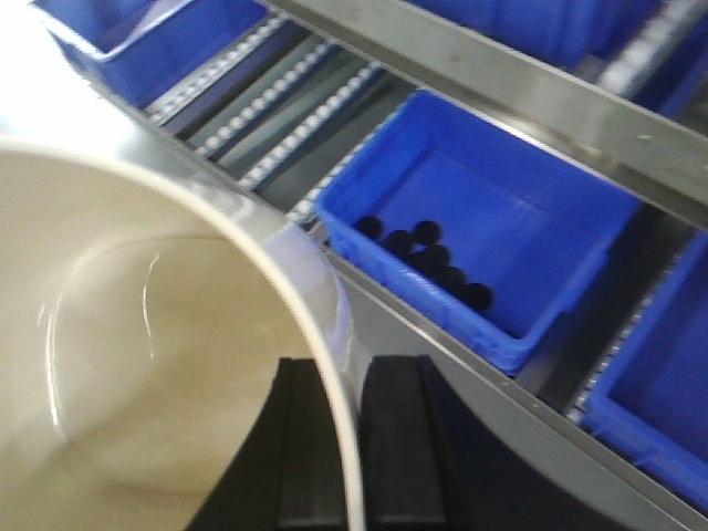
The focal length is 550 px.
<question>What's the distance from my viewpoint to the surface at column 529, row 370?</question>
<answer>Estimated at 95.7 centimetres.</answer>
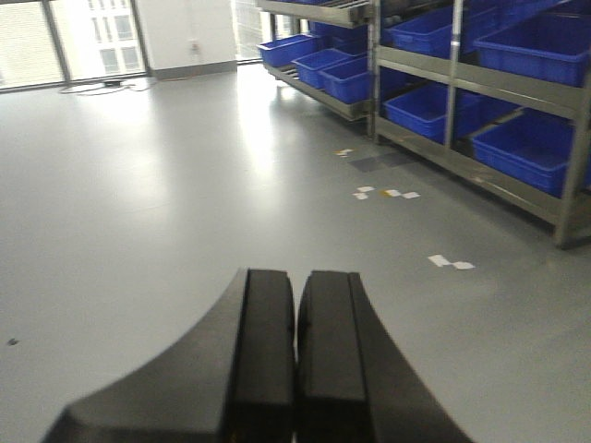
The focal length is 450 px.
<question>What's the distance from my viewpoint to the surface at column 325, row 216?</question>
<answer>Estimated at 198.6 centimetres.</answer>
